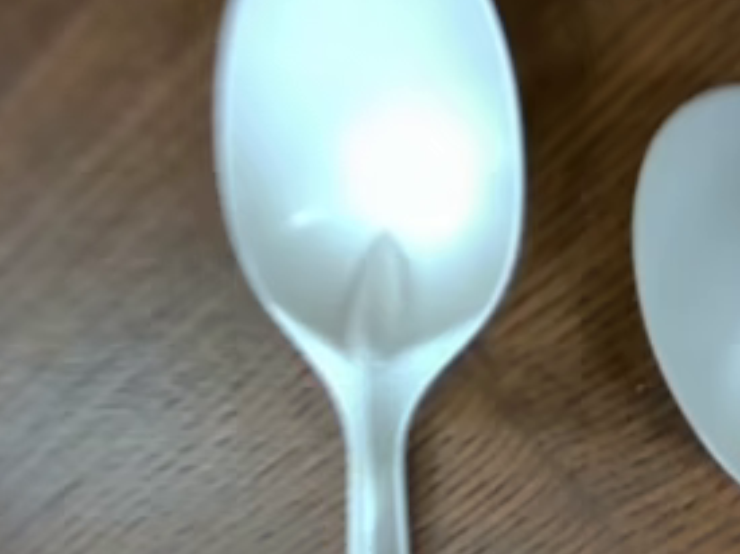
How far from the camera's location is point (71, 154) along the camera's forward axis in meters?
0.13

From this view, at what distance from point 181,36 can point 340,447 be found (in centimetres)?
6.1

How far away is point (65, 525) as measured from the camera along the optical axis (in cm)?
14.3

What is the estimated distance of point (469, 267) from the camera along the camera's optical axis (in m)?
0.11

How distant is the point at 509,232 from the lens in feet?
0.36

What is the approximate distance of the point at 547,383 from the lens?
0.386ft

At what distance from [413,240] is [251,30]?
32 mm

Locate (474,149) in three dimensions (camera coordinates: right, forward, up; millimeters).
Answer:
(13, 107, 16)

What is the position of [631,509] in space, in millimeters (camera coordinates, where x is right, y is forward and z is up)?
(37, 119, -32)

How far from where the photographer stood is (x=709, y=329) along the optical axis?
0.353 ft

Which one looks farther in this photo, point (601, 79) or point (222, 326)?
point (222, 326)

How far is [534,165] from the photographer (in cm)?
11.1

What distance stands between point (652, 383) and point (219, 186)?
0.212 ft

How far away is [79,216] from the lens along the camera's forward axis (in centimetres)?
12.9

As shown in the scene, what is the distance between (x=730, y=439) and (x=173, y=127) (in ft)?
0.28

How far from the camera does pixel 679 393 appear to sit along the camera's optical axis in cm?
11.1

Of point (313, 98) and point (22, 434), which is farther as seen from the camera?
point (22, 434)

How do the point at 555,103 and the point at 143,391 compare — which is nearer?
the point at 555,103

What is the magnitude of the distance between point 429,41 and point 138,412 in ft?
0.23

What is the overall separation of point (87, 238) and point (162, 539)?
0.162 feet

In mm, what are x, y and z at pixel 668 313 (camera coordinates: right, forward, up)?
(38, 109, -5)
